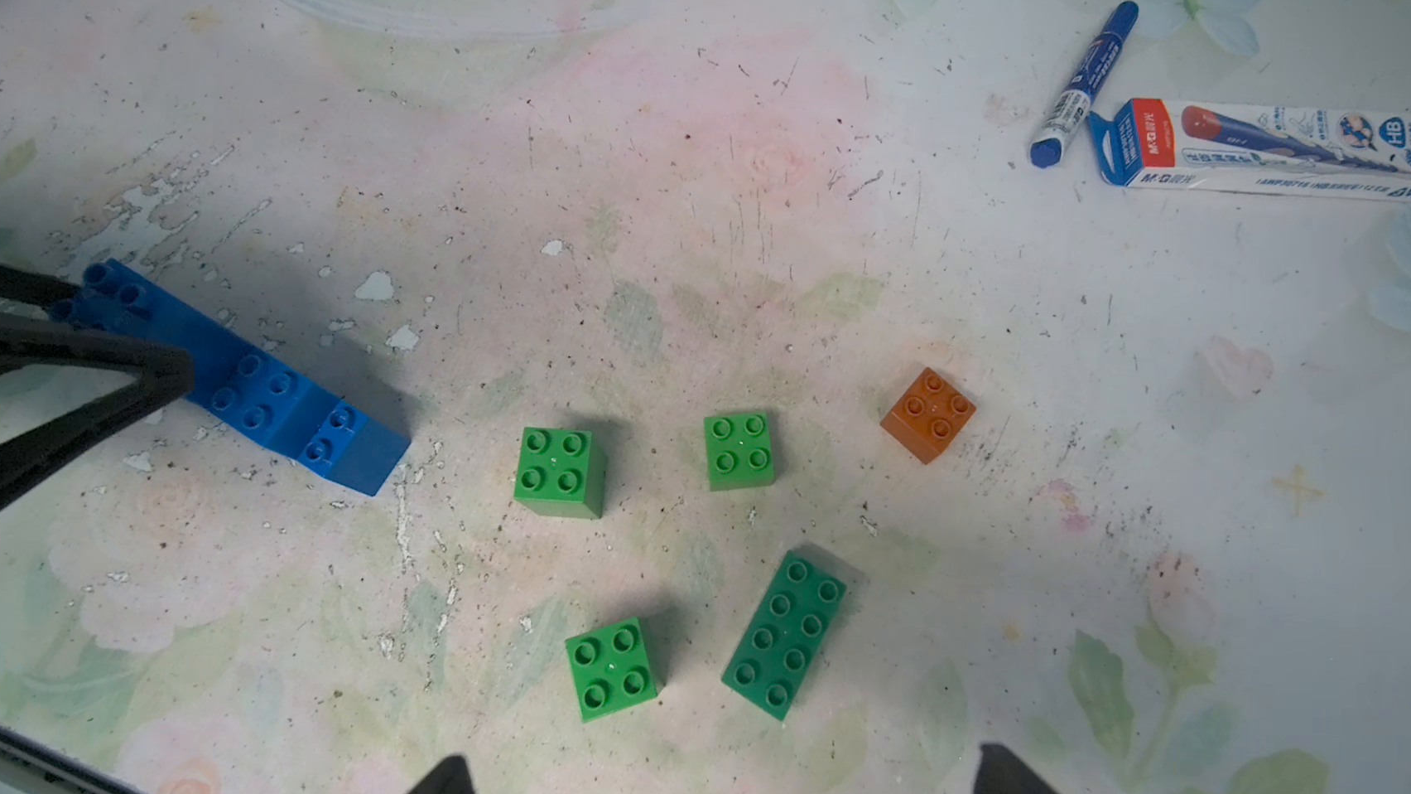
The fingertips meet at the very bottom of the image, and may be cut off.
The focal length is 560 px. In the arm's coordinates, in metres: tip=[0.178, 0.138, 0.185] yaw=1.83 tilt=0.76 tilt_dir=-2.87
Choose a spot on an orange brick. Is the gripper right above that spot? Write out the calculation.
Orange brick: at (928, 413)
Going straight down, the gripper lands at: (718, 685)
Gap right in the image ~ 0.104 m
Gap up in the image ~ 0.119 m
Image right, in the arm's axes = (cos(yaw), sin(yaw)) = (cos(1.83), sin(1.83)) = (-0.256, 0.967)
Image up, in the arm's axes = (-sin(yaw), cos(yaw)) = (-0.967, -0.256)
Move = gap right * image right + gap up * image up = 0.104 * (-0.256, 0.967) + 0.119 * (-0.967, -0.256) = (-0.142, 0.070) m
New position = tip + move = (0.178, 0.138) + (-0.142, 0.070) = (0.036, 0.208) m
Distance to move = sqrt((-0.142)**2 + 0.070**2) = 0.158 m
Lined up (within 0.02 m)? 0.158 >= 0.02, so no
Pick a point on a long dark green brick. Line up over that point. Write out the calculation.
Long dark green brick: at (787, 633)
Going straight down, the gripper lands at: (718, 685)
Gap right in the image ~ 0.032 m
Gap up in the image ~ 0.022 m
Image right, in the arm's axes = (cos(yaw), sin(yaw)) = (cos(1.83), sin(1.83)) = (-0.256, 0.967)
Image up, in the arm's axes = (-sin(yaw), cos(yaw)) = (-0.967, -0.256)
Move = gap right * image right + gap up * image up = 0.032 * (-0.256, 0.967) + 0.022 * (-0.967, -0.256) = (-0.029, 0.025) m
New position = tip + move = (0.178, 0.138) + (-0.029, 0.025) = (0.149, 0.163) m
Distance to move = sqrt((-0.029)**2 + 0.025**2) = 0.038 m
Already lined up (within 0.02 m)? 0.038 >= 0.02, so no
